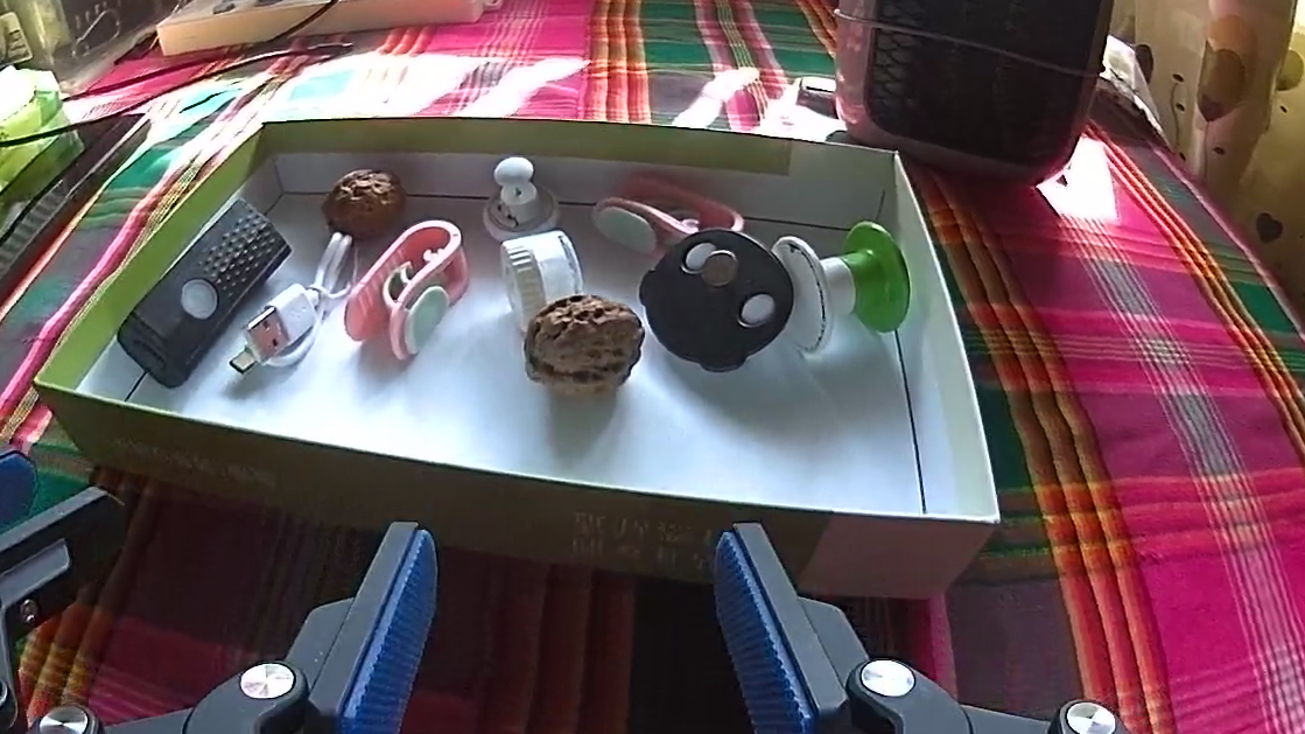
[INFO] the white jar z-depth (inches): 7.8
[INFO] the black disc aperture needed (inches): 1.6
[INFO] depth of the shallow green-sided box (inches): 5.5
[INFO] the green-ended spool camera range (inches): 7.6
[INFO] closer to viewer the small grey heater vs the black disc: black disc
